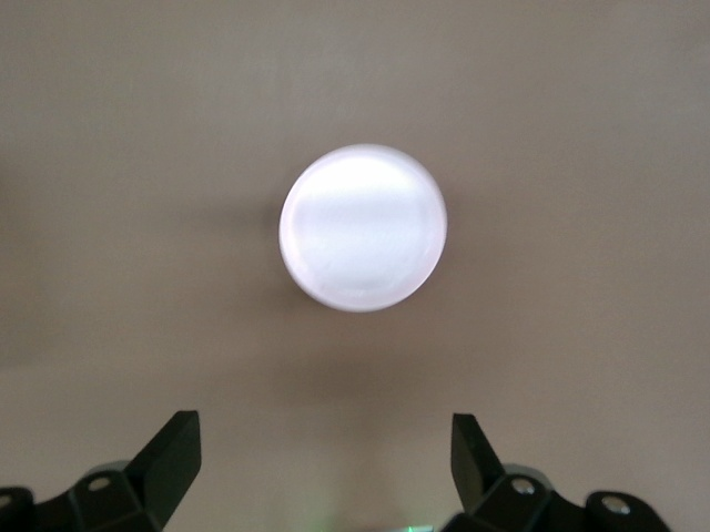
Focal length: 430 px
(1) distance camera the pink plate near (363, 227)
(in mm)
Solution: 494 mm
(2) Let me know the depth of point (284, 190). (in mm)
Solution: 476 mm
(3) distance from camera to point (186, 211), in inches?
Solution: 18.7 in
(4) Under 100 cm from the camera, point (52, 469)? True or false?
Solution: True
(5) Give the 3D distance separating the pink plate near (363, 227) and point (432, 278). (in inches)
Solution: 4.2 in
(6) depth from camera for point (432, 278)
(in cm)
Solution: 52.0 cm
